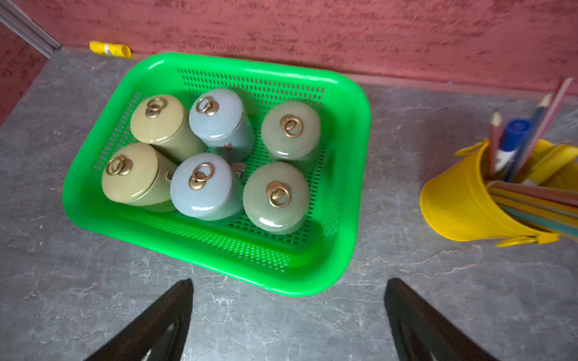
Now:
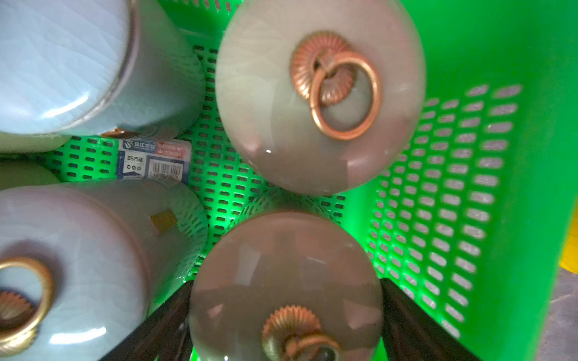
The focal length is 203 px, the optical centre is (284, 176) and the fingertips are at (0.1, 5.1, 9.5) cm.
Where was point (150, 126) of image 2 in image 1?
[235, 148]
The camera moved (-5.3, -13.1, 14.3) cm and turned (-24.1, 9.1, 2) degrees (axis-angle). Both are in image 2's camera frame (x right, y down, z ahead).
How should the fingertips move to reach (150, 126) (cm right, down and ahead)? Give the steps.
Same point in image 1: (235, 148)
Lens distortion: small
Corrected for the turn = (235, 148) rotated by (24.1, -9.1, -2) degrees = (184, 47)
Shift in y = 47 - 126 = -79 px
Pixels from centre = 47 - 176 = -129 px
Depth = (focal length · move down - pixels from centre · move ahead) / shift = (203 · (-13.1) - (-129) · 14.3) / (-79) = (-2659.3 - (-1844.7)) / (-79) = -814.6 / (-79) = 10.3 cm
Right of the camera ≈ -6.8 cm
Down from the camera ≈ -2.4 cm
Offset = (right, down, depth) - fingertips = (-6.8, -2.4, 10.3) - (0.1, 5.1, 9.5) = (-6.9, -7.5, 0.8) cm
Would closing now pinch that exact spot? no
